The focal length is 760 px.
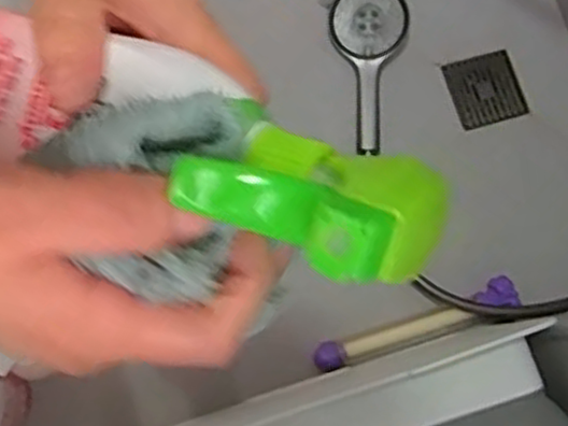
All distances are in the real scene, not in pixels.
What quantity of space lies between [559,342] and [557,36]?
0.522 metres

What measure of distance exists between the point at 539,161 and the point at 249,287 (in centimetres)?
96.3

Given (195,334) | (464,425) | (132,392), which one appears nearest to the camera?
(195,334)

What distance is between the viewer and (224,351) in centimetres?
21.2

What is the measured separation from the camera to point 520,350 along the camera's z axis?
0.758 meters

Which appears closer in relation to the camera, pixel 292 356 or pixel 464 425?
pixel 464 425

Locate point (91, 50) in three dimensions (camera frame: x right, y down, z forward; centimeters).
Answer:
(-6.0, -5.1, 23.1)

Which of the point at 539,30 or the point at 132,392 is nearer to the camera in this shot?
the point at 132,392

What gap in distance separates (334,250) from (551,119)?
999 mm

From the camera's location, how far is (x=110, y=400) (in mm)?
954

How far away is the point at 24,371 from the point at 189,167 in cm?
73.7

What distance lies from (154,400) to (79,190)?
80.2 centimetres

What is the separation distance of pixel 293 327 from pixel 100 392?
0.260 meters

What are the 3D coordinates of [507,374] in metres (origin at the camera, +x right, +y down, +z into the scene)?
(0.214, 0.156, 0.748)

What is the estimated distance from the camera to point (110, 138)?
20.2 centimetres

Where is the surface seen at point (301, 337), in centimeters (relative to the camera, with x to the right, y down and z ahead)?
(2.2, 16.1, 99.2)

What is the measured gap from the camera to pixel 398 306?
99.9 cm

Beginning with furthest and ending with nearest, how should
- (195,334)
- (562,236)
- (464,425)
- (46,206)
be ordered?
1. (562,236)
2. (464,425)
3. (195,334)
4. (46,206)

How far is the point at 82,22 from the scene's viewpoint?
23.1 cm

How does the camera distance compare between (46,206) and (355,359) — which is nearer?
(46,206)

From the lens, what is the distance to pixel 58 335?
20.2 cm

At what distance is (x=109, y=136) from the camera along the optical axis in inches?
7.95

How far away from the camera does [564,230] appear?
3.541 ft
